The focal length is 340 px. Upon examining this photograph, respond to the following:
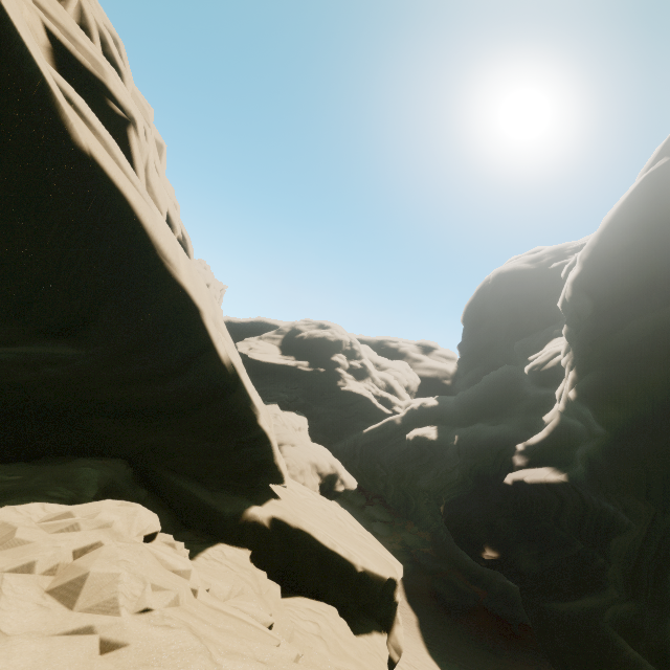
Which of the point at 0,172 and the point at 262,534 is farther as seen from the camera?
the point at 262,534

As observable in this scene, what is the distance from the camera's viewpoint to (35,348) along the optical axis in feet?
21.3

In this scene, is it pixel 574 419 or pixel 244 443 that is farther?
pixel 574 419

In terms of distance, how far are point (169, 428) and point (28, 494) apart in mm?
3020

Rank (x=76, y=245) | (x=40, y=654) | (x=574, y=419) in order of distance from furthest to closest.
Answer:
1. (x=574, y=419)
2. (x=76, y=245)
3. (x=40, y=654)

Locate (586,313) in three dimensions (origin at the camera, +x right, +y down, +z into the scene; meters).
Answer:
(19.29, -1.64, 25.67)

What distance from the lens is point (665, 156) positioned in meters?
19.2

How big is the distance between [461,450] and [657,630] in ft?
87.7

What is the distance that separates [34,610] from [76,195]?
5.90 meters

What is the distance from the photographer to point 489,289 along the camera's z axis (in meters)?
79.8

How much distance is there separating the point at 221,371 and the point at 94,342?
8.13ft

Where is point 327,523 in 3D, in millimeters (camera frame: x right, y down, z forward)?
(-277, 6663, 11812)

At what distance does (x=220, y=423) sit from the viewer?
27.6 feet

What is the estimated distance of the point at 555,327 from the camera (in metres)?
48.0

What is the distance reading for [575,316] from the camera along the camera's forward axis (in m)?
27.0

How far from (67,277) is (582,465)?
2642 centimetres

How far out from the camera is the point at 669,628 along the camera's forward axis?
40.4ft

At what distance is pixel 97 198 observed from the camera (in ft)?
19.5

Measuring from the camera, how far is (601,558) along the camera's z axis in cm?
2105

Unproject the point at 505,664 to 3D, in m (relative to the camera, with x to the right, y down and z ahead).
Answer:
(12.18, 23.57, 23.98)

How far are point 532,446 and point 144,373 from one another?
32554mm

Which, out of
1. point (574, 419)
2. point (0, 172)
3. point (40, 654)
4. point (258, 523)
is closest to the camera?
point (40, 654)

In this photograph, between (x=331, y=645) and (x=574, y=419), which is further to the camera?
(x=574, y=419)
